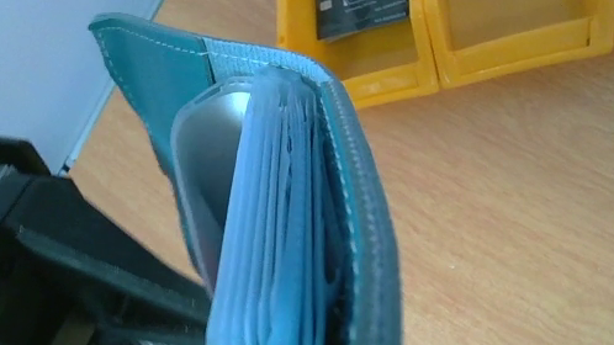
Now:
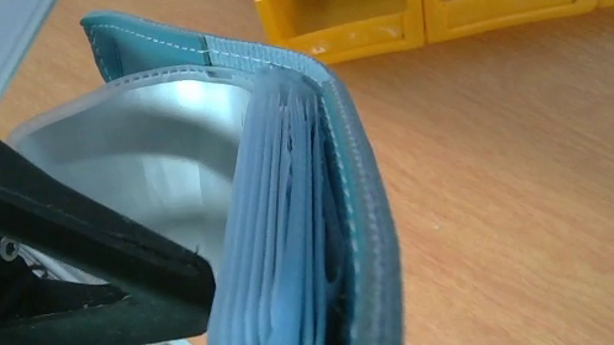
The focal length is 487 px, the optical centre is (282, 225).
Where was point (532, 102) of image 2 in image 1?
[552, 144]
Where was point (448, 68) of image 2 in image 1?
[468, 111]
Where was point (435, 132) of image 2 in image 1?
[454, 173]
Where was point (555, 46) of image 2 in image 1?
[577, 87]
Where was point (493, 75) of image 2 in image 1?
[513, 117]
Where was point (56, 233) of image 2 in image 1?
moved
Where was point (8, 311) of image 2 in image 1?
moved
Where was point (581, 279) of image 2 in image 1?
[602, 325]
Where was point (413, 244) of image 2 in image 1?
[430, 283]
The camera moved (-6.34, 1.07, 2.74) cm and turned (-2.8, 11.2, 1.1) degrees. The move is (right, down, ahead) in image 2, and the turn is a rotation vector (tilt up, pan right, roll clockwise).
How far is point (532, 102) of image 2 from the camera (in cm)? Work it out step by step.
Match in image 1: (552, 144)
Lens distortion: small
Corrected for the turn = (552, 144) rotated by (2.8, -11.2, -1.1) degrees = (439, 123)
Disparity in x = 439 − 532 = -93 px
Pixels from centre = 439 − 282 = 157 px
Depth = (focal length × move right − pixels from centre × move ahead) / disparity = (487 × (-6.34) − 157 × 2.74) / (-93) = (-3087.58 − 430.18) / (-93) = -3517.76 / (-93) = 37.8 cm
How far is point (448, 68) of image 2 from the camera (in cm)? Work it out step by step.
Match in image 1: (468, 111)
Lens distortion: small
Corrected for the turn = (468, 111) rotated by (2.8, -11.2, -1.1) degrees = (365, 90)
Disparity in x = 365 − 448 = -83 px
Pixels from centre = 365 − 282 = 83 px
Depth = (focal length × move right − pixels from centre × move ahead) / disparity = (487 × (-6.34) − 83 × 2.74) / (-83) = (-3087.58 − 227.42) / (-83) = -3315 / (-83) = 39.9 cm
